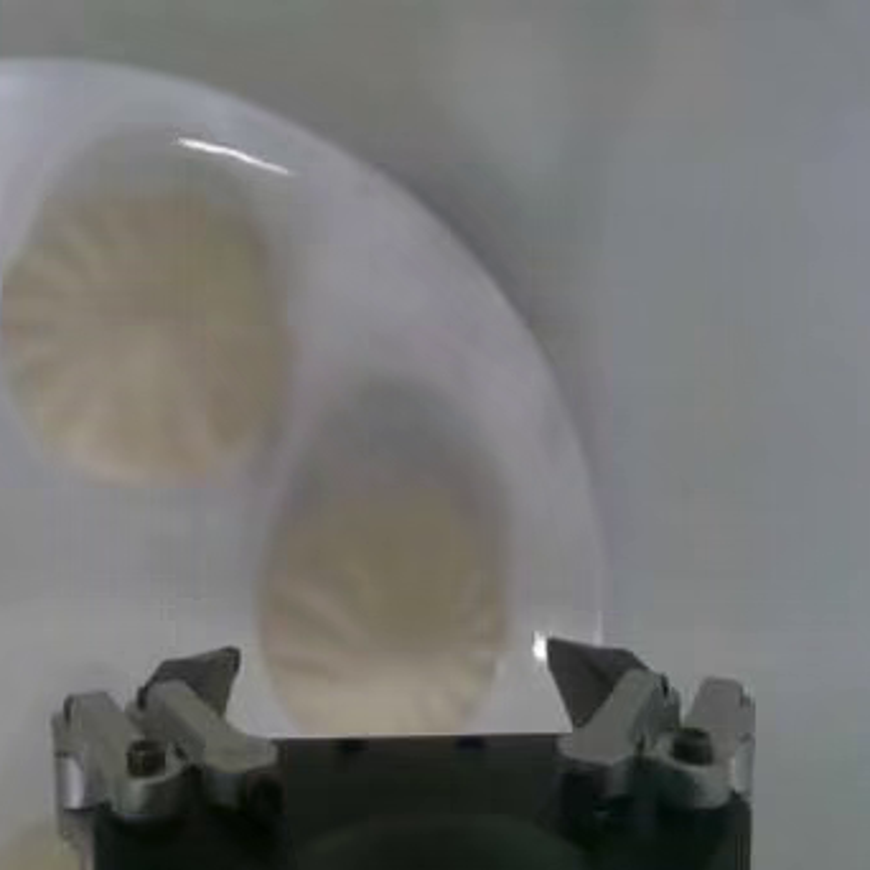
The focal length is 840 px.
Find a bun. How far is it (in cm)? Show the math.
Pixel: (382, 591)
Opposite edges: (262, 609), (504, 603)
Size in the image = sqrt((504 - 262)**2 + (609 - 603)**2) = 242 px
Physical size ~ 8.1 cm
Distance = focal length * physical size / size in the image = 840 * 8.1 / 242 = 28.1 cm
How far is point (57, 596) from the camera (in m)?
0.255
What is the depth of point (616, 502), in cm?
30.8
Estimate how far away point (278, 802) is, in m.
0.150
